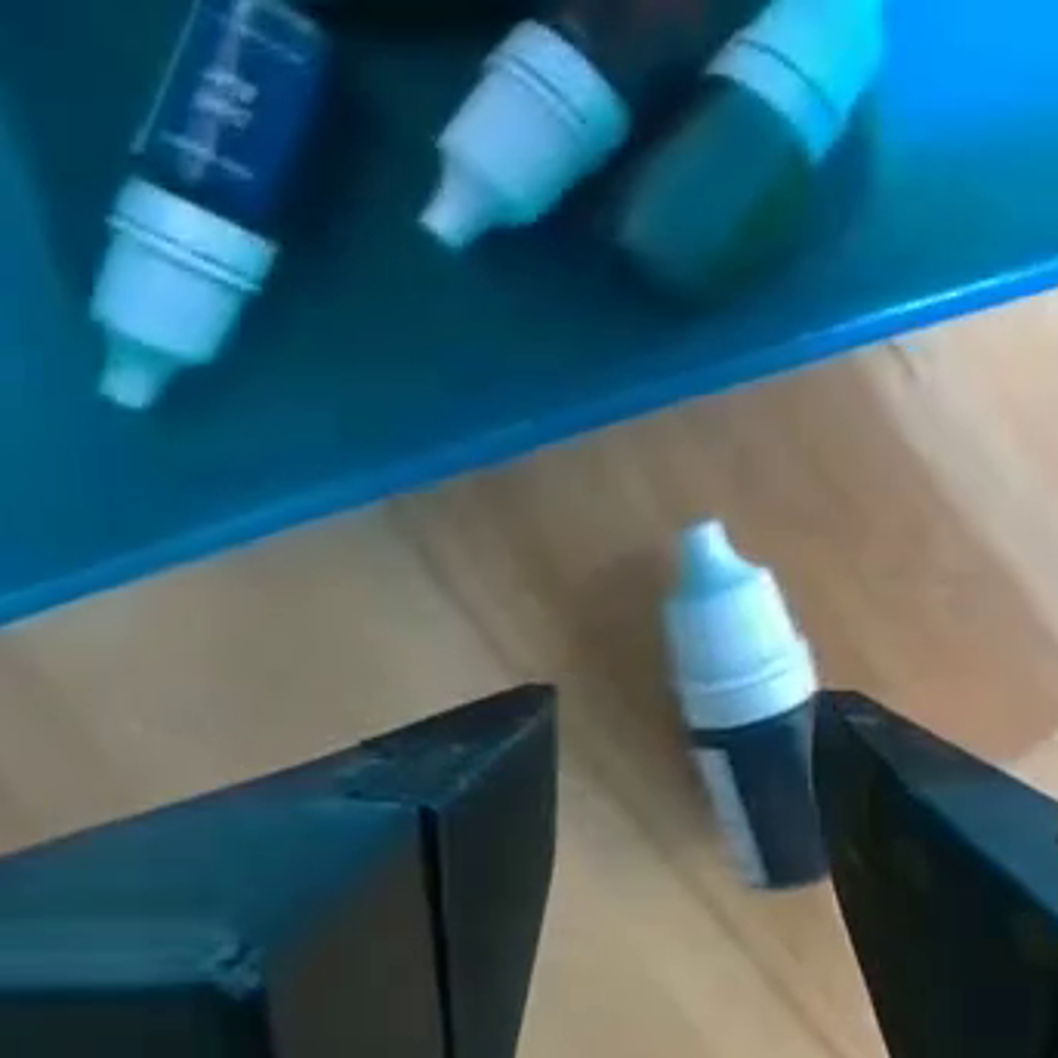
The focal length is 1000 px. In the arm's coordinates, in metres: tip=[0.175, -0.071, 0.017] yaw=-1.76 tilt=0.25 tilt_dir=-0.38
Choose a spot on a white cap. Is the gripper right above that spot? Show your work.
White cap: at (741, 640)
Spot straight below the gripper: (676, 675)
Offset right in the picture ≈ 0.008 m
Offset up in the picture ≈ 0.006 m
Picture right, in the arm's axes = (cos(yaw), sin(yaw)) = (cos(-1.76), sin(-1.76)) = (-0.188, -0.982)
Picture up, in the arm's axes = (-sin(yaw), cos(yaw)) = (0.982, -0.188)
Move = offset right × picture right + offset up × picture up = 0.008 × (-0.188, -0.982) + 0.006 × (0.982, -0.188) = (0.004, -0.009) m
Goal = tip + move = (0.175, -0.071) + (0.004, -0.009) = (0.179, -0.080) m
Length of the move = √(0.004² + (-0.009)²) = 0.010 m
Lined up (within 0.02 m)? 0.010 < 0.02, so yes
